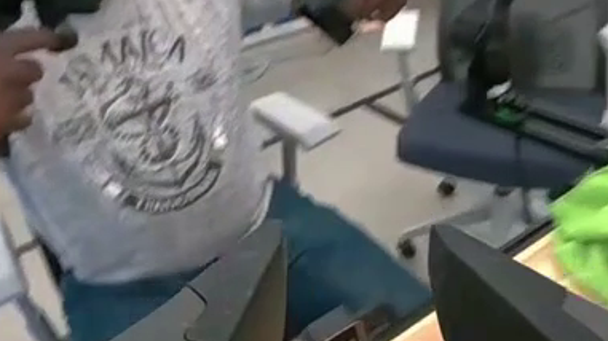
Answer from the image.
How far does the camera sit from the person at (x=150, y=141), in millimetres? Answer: I'd say 742 mm.
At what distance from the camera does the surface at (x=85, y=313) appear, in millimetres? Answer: 848 mm from the camera.
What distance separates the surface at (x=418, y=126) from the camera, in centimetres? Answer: 148.6 cm or so.
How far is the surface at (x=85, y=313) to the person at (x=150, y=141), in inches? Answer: 12.8 in
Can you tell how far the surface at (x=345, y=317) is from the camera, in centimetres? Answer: Maybe 46.3 cm.
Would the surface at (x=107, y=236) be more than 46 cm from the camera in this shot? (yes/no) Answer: yes
